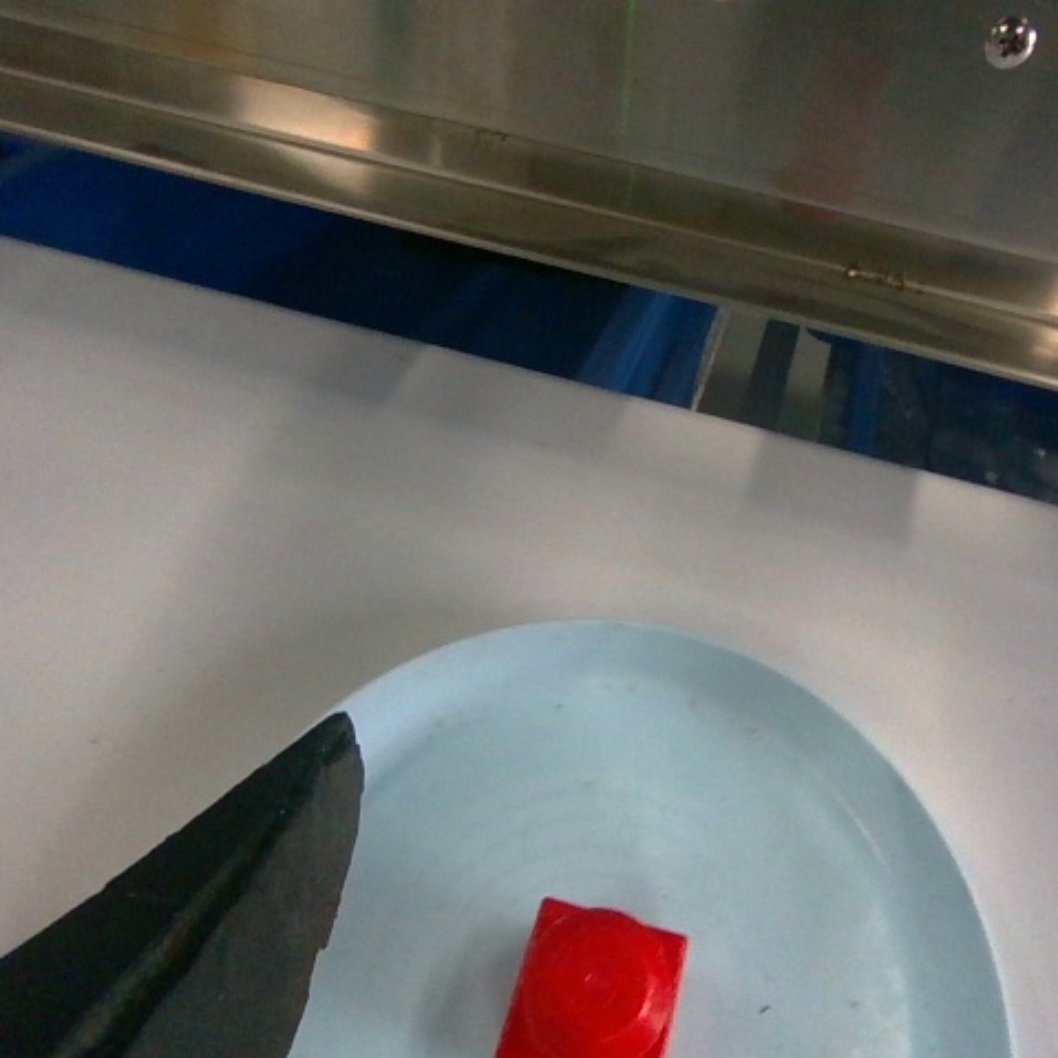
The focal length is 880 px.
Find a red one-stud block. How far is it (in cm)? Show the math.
Position in the image: (595, 988)
Edges: (520, 976), (675, 1012)
Apparent size = sqrt((675 - 520)**2 + (1012 - 976)**2) = 159 px
Actual size ~ 2.8 cm
Depth = focal length * actual size / apparent size = 880 * 2.8 / 159 = 15.5 cm
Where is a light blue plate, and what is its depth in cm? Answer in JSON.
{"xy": [811, 816], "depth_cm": 22.8}
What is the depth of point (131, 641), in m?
0.245
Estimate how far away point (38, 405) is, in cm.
28.9
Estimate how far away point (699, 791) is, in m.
0.229
